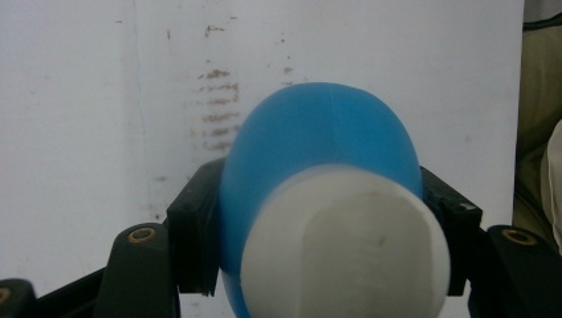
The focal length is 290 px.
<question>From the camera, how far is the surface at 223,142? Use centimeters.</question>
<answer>Approximately 23 cm.</answer>
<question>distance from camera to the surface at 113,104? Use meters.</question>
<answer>Around 0.23 m.</answer>
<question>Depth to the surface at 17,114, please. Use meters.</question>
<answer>I'd say 0.23 m.</answer>
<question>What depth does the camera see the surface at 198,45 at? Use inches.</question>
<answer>Close to 9 in.</answer>
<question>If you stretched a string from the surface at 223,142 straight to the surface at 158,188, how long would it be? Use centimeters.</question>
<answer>7 cm or so.</answer>
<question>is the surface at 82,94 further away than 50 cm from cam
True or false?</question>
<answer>False.</answer>
